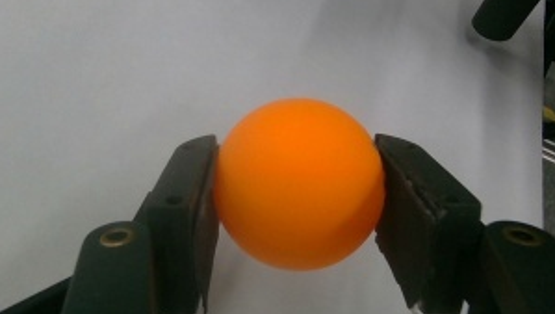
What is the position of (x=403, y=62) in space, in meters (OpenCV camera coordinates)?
(0.068, -0.052, 0.220)

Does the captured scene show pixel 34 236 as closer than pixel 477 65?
Yes

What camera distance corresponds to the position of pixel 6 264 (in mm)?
119

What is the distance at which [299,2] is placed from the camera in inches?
8.78

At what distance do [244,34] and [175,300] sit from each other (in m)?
0.15

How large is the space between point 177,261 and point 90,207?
0.272 ft

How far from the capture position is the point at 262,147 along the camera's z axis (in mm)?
74

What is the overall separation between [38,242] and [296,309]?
0.285 ft

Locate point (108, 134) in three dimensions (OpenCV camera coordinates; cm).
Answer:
(-6.5, -0.9, 15.0)

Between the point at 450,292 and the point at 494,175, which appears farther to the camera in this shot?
the point at 494,175

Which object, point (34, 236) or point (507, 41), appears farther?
point (507, 41)

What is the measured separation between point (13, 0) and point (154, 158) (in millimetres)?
103

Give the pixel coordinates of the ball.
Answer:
(296, 183)

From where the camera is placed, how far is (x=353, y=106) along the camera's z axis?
0.632 ft

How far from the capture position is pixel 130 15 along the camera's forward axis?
0.18m

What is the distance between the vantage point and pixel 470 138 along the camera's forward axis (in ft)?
0.67

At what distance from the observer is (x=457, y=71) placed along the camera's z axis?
0.750 feet

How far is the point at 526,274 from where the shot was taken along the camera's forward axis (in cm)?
5.3
